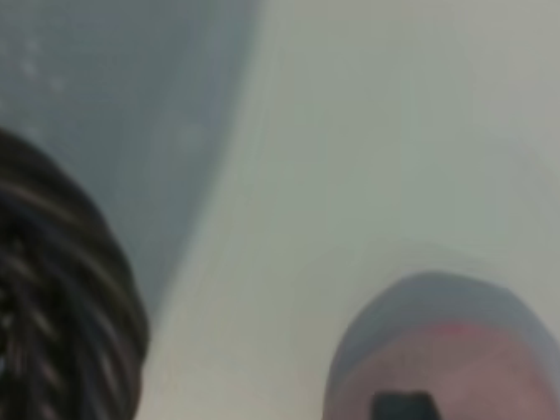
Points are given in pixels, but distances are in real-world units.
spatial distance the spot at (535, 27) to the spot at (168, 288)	125 millimeters
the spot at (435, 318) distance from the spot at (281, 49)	87 millimeters
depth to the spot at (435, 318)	241 millimeters
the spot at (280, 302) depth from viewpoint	242 millimeters
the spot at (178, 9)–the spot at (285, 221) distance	66 millimeters
